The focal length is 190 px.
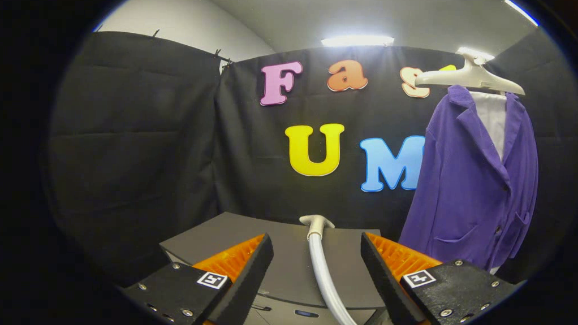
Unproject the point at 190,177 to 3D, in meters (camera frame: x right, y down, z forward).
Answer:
(-0.519, 0.089, 0.871)

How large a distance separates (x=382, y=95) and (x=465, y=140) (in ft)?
2.23

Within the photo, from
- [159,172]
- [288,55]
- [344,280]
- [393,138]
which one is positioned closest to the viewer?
[344,280]

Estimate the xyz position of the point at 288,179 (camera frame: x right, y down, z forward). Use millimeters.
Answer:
(-3, 100, 949)

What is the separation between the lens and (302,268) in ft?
1.00

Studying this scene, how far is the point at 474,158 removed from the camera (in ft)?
0.77

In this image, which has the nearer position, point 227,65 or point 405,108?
point 405,108

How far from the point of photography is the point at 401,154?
778 millimetres

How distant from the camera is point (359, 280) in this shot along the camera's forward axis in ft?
0.80

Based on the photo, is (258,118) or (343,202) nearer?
(343,202)

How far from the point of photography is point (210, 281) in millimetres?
71

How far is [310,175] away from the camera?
3.032 ft

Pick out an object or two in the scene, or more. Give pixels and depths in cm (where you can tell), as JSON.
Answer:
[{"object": "grey cabinet", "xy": [287, 264], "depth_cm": 32.2}, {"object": "pale hanger", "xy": [468, 78]}, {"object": "purple jacket", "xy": [474, 183]}]

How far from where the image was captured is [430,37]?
141.6 cm

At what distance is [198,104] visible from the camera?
91.6 centimetres

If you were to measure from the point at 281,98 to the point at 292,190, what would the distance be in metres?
0.57

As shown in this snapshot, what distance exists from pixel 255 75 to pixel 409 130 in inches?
37.22

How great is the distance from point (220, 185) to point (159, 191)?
371mm
